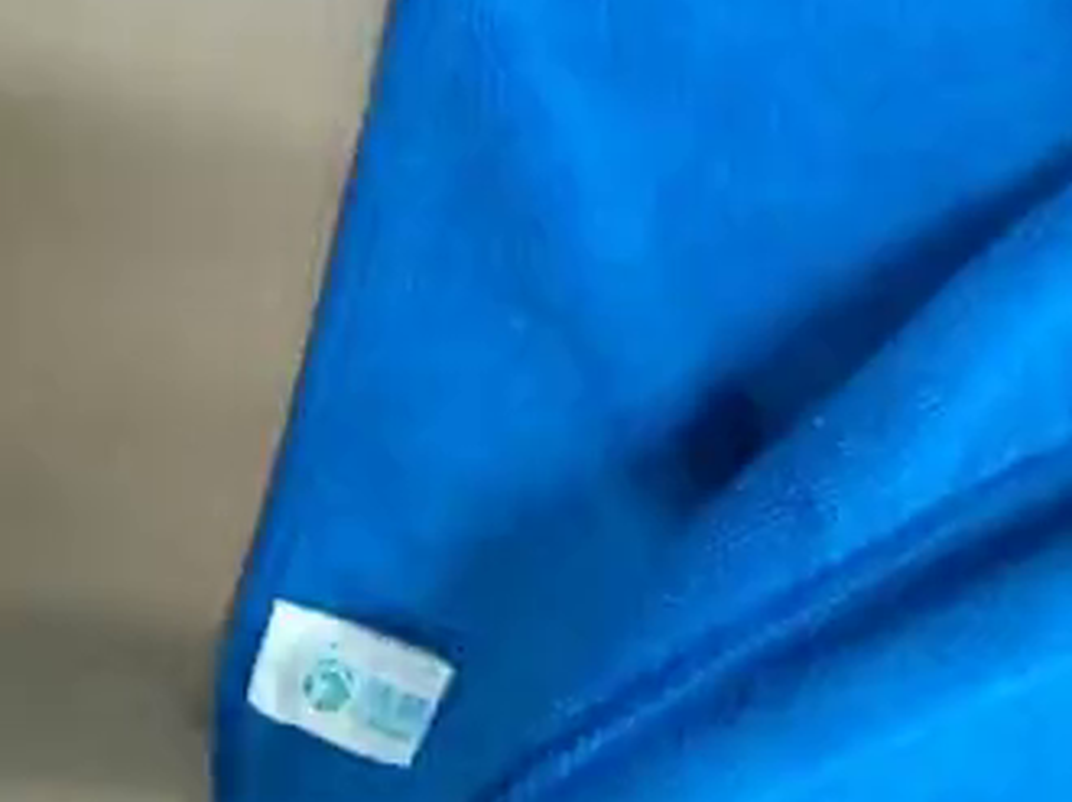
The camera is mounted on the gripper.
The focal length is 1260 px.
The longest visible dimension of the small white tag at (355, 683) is 3.6 centimeters.
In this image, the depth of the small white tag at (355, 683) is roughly 23.0 centimeters.
